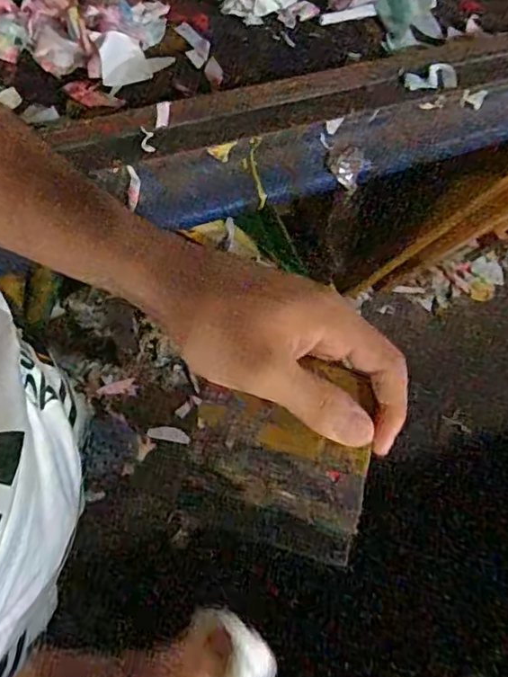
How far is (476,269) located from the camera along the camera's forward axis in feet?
5.777

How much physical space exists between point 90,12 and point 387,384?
514mm

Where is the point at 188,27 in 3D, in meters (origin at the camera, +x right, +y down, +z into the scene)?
(-0.077, -0.370, 0.616)

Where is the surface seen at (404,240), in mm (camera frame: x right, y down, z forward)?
(301, -212, 1194)

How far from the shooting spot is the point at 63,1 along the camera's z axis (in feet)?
1.858

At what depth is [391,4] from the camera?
2.213 feet

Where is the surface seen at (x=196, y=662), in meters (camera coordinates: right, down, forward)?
(-0.024, 0.119, 0.244)

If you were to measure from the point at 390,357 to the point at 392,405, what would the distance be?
24 millimetres

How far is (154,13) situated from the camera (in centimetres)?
62.1

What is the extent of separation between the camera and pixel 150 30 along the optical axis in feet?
2.001

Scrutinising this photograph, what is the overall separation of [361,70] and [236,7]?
17.2cm

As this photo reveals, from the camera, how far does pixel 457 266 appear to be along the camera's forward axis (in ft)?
5.627

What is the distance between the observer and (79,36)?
0.557m

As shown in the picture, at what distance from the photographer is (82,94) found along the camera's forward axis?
22.53 inches

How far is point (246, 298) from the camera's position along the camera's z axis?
275 mm
